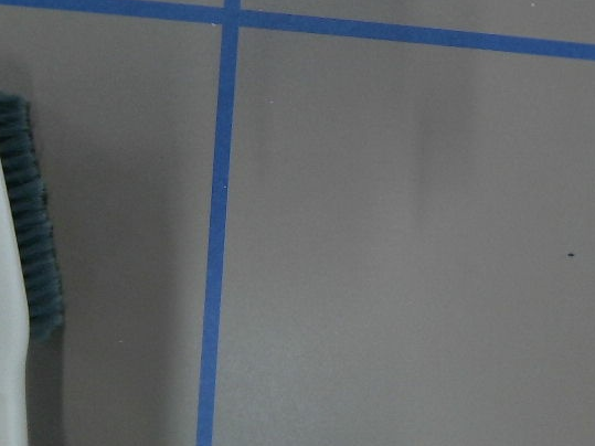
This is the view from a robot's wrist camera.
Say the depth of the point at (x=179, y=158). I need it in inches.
12.5 inches
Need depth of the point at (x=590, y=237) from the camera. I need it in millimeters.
329 millimeters
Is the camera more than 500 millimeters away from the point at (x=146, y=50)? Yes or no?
no
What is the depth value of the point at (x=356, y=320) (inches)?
12.9 inches
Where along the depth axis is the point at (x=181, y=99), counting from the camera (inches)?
12.4 inches
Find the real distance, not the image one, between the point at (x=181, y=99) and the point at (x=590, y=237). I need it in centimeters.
27.8 centimeters
